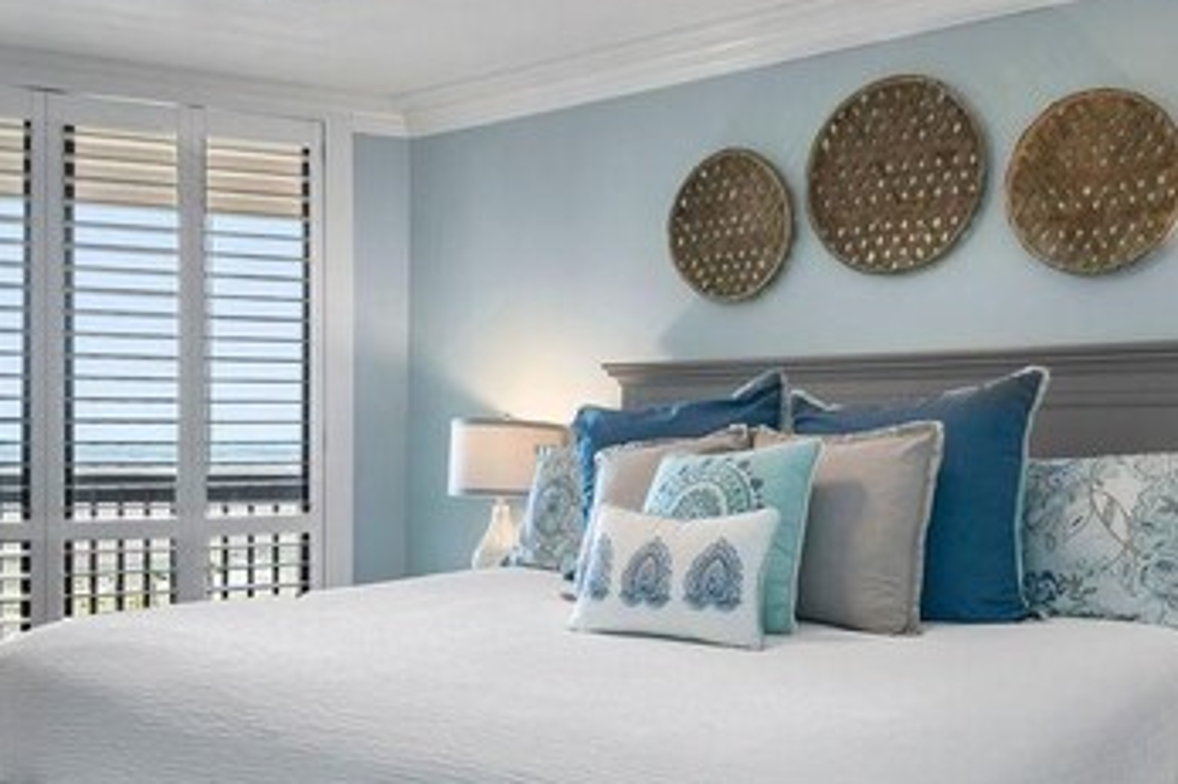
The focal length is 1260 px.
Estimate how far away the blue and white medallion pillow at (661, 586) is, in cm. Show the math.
Edge pixels: (579, 578), (763, 576)
Actual size ≈ 34.7 cm
Size in the image = √((763 − 579)² + (578 − 576)²) = 184 px
Depth = focal length × actual size / size in the image = 1260 × 34.7 / 184 = 237.6 cm
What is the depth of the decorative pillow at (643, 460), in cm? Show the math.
Edge pixels: (594, 475), (749, 447)
Actual size ≈ 36.7 cm
Size in the image = √((749 − 594)² + (475 − 447)²) = 158 px
Depth = focal length × actual size / size in the image = 1260 × 36.7 / 158 = 292.7 cm
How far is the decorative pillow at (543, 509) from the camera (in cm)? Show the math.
Edge pixels: (571, 444), (540, 570)
Actual size ≈ 36.1 cm
Size in the image = √((571 − 540)² + (570 − 444)²) = 130 px
Depth = focal length × actual size / size in the image = 1260 × 36.1 / 130 = 349.9 cm
